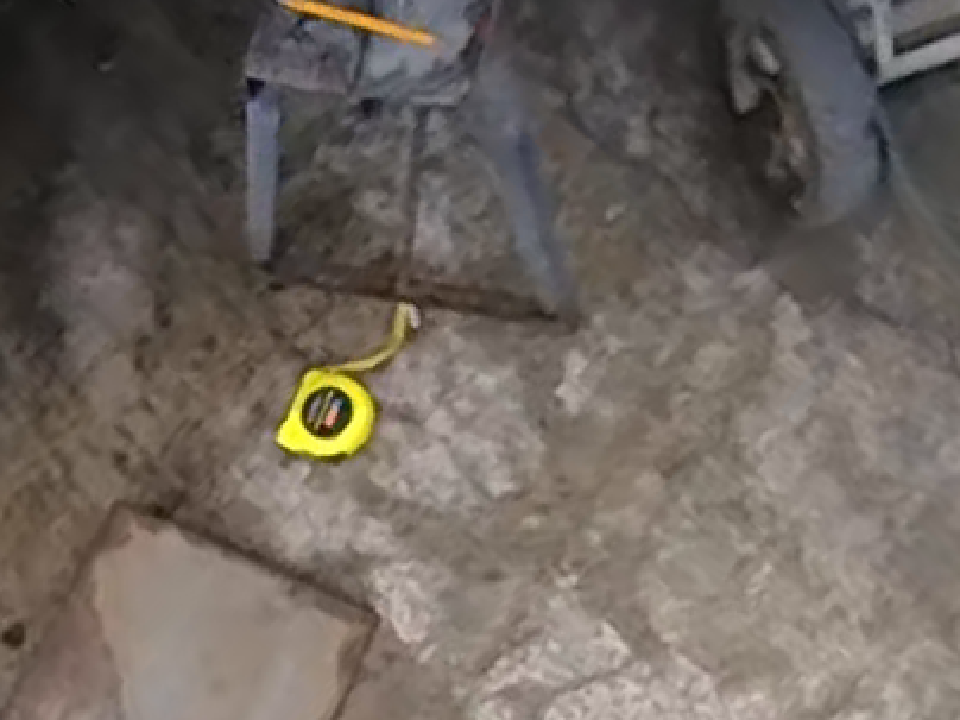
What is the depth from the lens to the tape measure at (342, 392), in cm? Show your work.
Edges: (400, 303), (327, 463)
Actual size across the view ≈ 16.4 cm
Apparent size = √((400 - 327)² + (463 - 303)²) = 176 px
Focal length ≈ 1550 px
Distance = focal length · actual size / apparent size = 1550 · 16.4 / 176 = 144.4 cm
